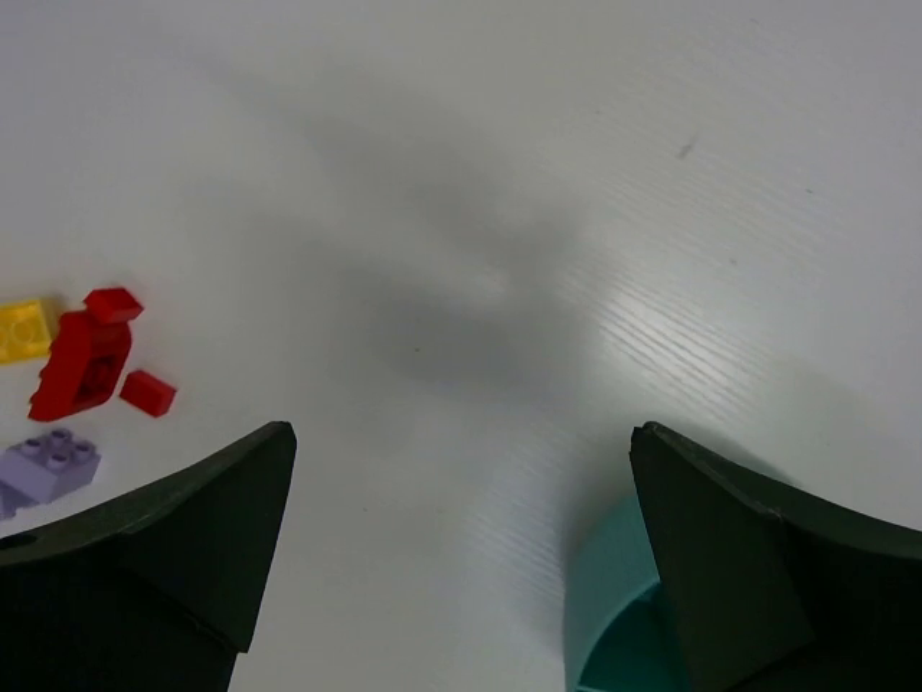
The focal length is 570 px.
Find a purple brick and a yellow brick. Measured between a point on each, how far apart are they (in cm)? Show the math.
Purple brick: at (46, 467), depth ~ 29.5 cm
Yellow brick: at (23, 320), depth ~ 29.2 cm
Difference across the image ~ 7.8 cm
Depth difference = 29.5 - 29.2 = 0.3 cm
Distance = sqrt(difference across the image**2 + depth difference**2) = sqrt(7.8**2 + 0.3**2) = 7.8 cm
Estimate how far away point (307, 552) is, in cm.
31.9
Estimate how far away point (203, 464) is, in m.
0.112
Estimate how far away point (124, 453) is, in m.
0.321
